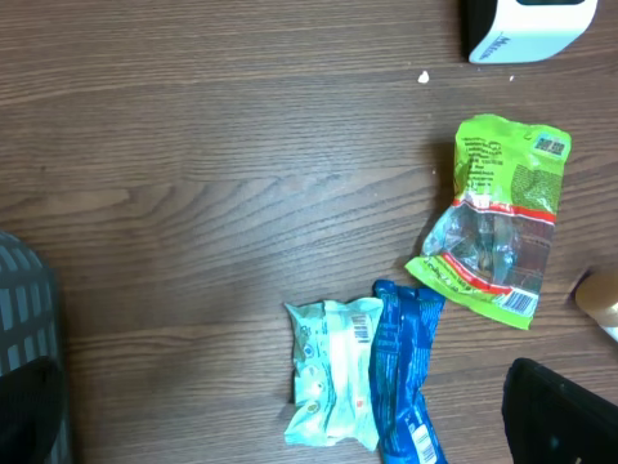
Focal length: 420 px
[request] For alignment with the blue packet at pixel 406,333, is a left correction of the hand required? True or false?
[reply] false
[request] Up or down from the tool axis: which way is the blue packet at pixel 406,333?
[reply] down
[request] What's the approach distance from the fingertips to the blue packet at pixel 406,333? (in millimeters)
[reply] about 212mm
